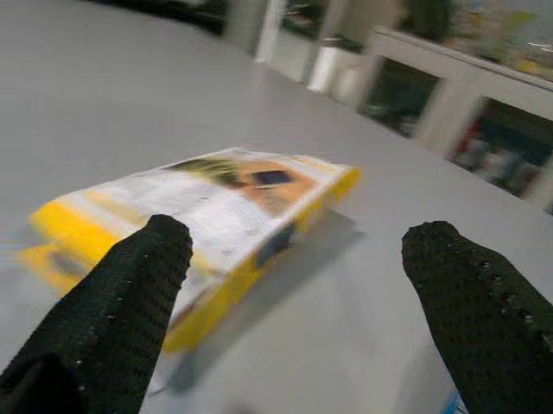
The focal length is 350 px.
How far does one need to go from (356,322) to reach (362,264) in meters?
0.060

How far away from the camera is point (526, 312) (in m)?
0.061

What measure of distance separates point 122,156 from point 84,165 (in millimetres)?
33

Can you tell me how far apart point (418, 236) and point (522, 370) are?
0.135ft

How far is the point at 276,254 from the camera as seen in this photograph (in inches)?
8.26

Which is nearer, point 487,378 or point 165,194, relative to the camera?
point 487,378

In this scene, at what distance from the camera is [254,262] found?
18.0 cm

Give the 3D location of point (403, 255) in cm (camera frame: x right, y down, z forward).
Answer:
(3.9, 1.6, 10.6)

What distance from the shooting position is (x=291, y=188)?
217 millimetres

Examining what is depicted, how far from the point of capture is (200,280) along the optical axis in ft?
0.487

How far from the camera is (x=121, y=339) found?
0.207 feet

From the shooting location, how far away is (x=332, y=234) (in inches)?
11.11

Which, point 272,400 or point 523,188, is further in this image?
point 523,188

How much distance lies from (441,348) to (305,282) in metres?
0.143

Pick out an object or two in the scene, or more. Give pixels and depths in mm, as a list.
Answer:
- carton [208, 216]: 178 mm

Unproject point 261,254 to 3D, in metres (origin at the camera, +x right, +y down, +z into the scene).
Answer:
(-0.007, 0.027, 0.182)

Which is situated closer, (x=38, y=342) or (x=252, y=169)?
(x=38, y=342)

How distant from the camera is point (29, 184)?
225 millimetres
